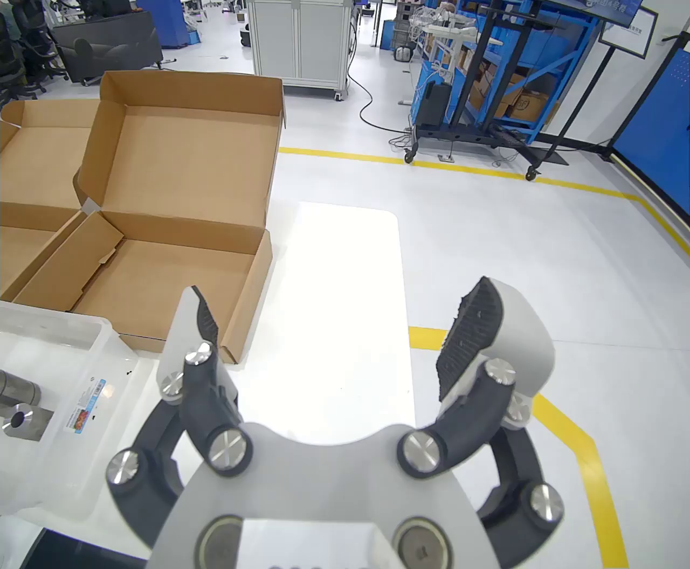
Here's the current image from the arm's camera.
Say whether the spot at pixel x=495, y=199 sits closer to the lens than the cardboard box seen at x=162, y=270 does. No.
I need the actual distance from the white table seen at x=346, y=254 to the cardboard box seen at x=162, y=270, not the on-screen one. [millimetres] 330 mm.
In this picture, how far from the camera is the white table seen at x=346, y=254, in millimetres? 496 mm.
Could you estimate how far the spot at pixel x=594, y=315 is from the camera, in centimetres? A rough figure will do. 115 cm.
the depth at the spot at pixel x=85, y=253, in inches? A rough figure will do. 16 in.
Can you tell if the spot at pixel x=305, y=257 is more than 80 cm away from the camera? No.
